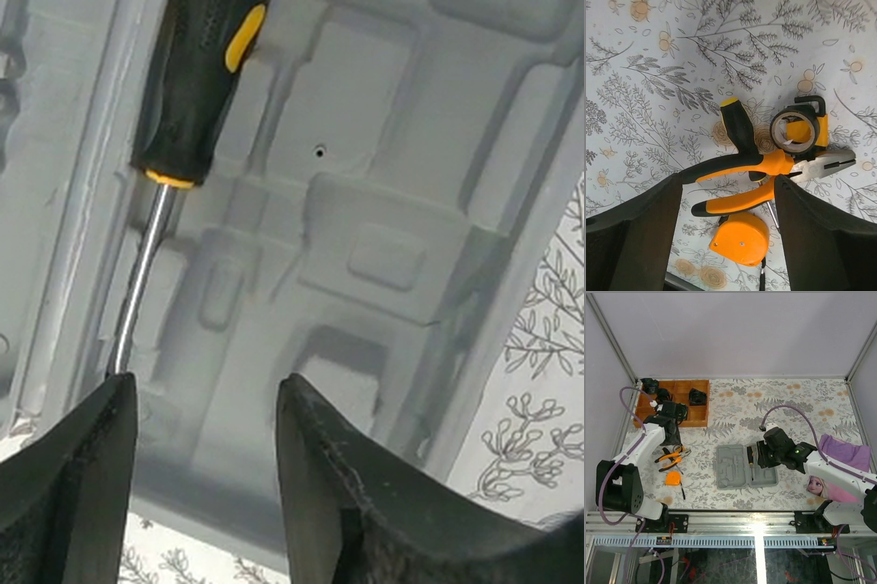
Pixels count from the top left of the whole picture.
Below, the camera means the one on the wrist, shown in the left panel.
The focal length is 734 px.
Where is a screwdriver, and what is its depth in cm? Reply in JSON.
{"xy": [211, 10], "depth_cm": 19.0}
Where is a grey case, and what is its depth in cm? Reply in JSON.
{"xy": [482, 122], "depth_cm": 19.9}
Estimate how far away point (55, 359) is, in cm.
23.7
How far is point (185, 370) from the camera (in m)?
0.243
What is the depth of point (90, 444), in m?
0.102
